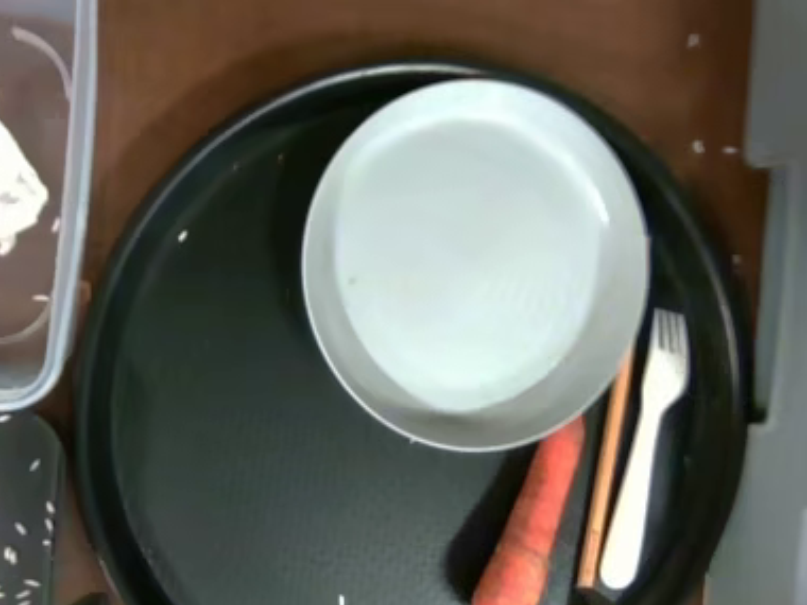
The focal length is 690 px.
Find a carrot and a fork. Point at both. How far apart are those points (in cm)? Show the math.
Carrot: at (510, 584), depth ≈ 35.7 cm
Fork: at (667, 357), depth ≈ 38.6 cm
Offset in the image plane ≈ 15.2 cm
Depth offset = 38.6 - 35.7 = 2.9 cm
Straight-line distance = √(offset in the image plane² + depth offset²) = √(15.2² + 2.9²) = 15.5 cm
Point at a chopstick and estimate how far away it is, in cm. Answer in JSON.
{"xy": [591, 548], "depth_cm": 38.9}
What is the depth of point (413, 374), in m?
0.365
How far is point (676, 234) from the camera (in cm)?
38.1
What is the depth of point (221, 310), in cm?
34.3
